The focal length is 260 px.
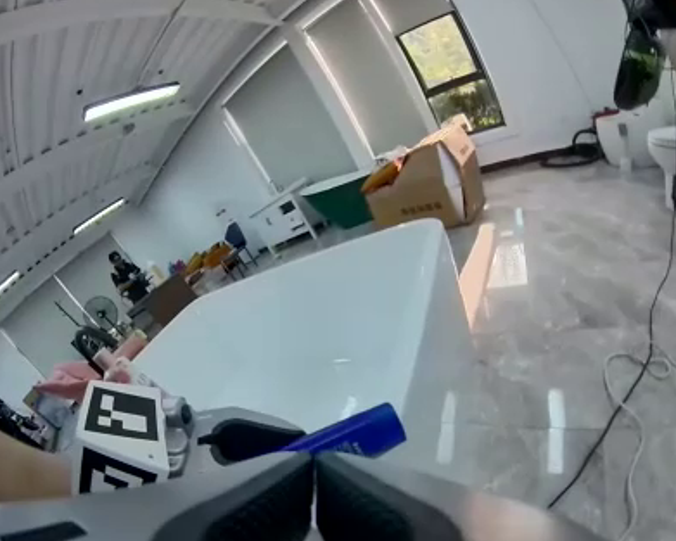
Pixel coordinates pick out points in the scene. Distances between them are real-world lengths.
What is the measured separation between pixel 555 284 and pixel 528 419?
709 millimetres

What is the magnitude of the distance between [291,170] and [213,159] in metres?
1.491

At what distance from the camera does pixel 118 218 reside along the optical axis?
4843 millimetres

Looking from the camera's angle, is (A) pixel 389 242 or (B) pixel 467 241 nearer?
(A) pixel 389 242

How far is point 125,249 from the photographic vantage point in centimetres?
488.0

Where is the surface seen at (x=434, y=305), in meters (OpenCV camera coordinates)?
(0.163, 0.054, 0.425)

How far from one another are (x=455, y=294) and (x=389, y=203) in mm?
1639

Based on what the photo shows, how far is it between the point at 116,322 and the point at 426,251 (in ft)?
20.968

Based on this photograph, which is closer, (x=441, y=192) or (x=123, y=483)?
(x=123, y=483)

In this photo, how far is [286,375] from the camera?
1.140 meters

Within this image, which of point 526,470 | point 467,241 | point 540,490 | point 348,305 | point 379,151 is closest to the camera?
point 540,490

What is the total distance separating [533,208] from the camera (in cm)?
171.2

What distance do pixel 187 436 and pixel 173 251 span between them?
6795 millimetres

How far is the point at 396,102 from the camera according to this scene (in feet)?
9.876

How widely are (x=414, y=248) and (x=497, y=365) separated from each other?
1.818ft

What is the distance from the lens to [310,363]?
43.32 inches

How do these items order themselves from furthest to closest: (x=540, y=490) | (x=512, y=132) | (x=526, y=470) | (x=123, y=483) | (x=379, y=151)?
(x=379, y=151) → (x=512, y=132) → (x=526, y=470) → (x=540, y=490) → (x=123, y=483)

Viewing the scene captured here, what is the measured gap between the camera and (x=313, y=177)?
3.904 metres

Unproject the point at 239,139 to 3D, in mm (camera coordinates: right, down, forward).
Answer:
(-1513, -2135, 3914)

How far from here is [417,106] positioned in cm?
294.2

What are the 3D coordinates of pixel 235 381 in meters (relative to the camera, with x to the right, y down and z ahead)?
(-0.563, 0.594, 1.276)

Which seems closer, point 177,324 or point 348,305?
point 348,305

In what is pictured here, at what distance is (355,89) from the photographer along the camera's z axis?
10.122 feet
